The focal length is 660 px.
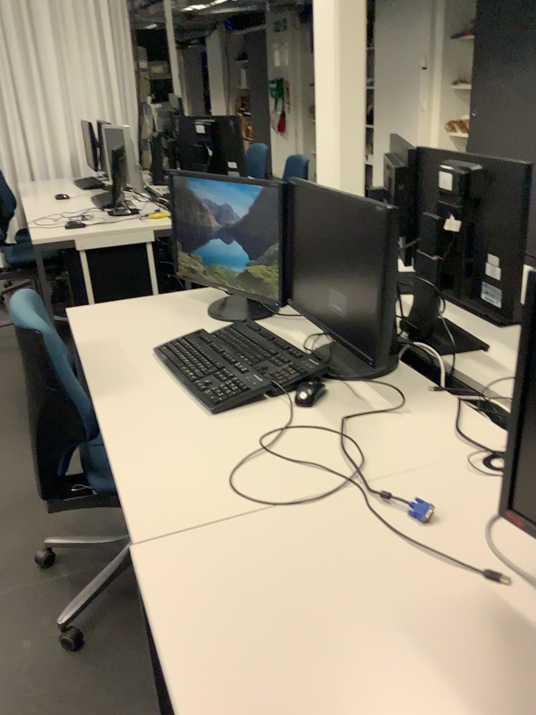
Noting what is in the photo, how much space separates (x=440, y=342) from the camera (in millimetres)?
1843

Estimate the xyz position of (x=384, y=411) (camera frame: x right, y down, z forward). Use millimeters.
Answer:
(263, 123, 1501)

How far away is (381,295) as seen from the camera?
1.43m

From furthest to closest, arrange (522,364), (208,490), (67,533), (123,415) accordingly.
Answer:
(67,533) → (123,415) → (208,490) → (522,364)

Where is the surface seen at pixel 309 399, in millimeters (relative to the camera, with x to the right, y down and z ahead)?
(97, 98, 1568)

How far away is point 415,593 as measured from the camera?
0.98 metres

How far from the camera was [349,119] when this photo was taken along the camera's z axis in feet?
11.1

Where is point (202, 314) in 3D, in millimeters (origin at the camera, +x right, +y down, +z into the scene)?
(-213, -140, 2161)

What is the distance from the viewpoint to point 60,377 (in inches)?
65.9

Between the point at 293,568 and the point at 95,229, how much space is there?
2912 mm

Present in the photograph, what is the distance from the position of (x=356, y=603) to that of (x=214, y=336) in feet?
3.53

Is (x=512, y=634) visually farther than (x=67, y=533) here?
No

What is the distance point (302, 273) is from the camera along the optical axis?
184cm

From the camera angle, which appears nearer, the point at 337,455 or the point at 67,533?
the point at 337,455

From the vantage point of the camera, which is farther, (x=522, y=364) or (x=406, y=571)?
(x=406, y=571)

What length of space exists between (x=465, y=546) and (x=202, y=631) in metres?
0.44

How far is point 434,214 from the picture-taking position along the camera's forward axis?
1794 millimetres

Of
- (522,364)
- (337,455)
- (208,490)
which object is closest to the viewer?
(522,364)

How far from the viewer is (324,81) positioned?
11.2 ft

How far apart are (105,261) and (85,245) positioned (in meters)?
0.21

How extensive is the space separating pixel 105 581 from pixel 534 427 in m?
1.56

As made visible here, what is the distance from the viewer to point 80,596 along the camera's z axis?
1.99 metres

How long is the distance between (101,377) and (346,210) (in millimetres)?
765
